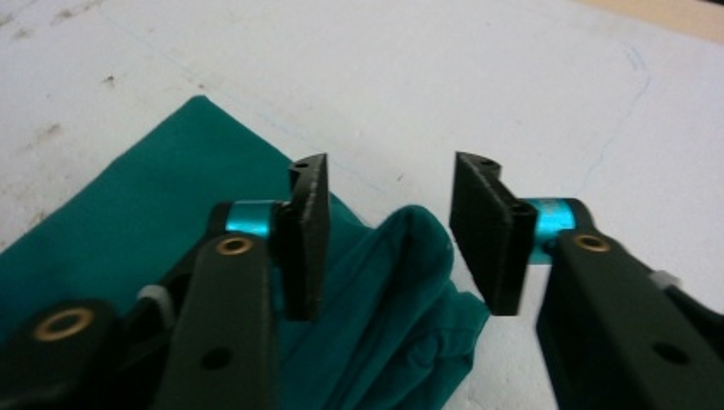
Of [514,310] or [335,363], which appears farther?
[335,363]

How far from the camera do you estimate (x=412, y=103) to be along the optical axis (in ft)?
0.73

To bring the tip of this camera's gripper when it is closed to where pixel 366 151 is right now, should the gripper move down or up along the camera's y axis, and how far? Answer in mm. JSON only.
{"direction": "up", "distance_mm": 36}

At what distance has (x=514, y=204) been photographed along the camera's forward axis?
8.7 cm

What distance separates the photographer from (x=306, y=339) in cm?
14.1

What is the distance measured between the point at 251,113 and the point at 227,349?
0.20 meters

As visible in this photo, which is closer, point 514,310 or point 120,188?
point 514,310

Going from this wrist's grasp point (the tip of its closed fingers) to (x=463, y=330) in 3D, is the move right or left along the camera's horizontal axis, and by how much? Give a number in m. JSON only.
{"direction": "right", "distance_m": 0.029}

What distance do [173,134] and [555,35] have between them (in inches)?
9.81

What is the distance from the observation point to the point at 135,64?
0.27 meters

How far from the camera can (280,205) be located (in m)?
0.09

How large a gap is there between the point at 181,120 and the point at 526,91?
0.21 m

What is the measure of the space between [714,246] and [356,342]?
159mm

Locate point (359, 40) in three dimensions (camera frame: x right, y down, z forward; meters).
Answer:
(-0.001, -0.115, 0.259)

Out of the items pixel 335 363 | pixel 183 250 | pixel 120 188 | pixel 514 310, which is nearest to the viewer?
pixel 514 310

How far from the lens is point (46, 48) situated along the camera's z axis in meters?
0.30

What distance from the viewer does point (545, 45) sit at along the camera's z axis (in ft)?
0.78

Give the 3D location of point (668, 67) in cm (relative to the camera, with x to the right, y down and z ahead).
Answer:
(18.0, -8.0, 21.6)

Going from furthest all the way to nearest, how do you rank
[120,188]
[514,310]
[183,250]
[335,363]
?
[120,188]
[183,250]
[335,363]
[514,310]

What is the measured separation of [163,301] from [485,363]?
0.12m

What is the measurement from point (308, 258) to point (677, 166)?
195 mm

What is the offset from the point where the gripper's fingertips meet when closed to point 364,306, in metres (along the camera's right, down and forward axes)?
(-0.008, 0.033, 0.031)

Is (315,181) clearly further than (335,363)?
No

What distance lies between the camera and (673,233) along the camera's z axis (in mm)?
164

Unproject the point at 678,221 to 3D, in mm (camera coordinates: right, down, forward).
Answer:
(143, 8, 166)

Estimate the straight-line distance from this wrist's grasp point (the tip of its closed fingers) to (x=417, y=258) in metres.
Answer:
0.04

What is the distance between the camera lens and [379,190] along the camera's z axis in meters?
0.19
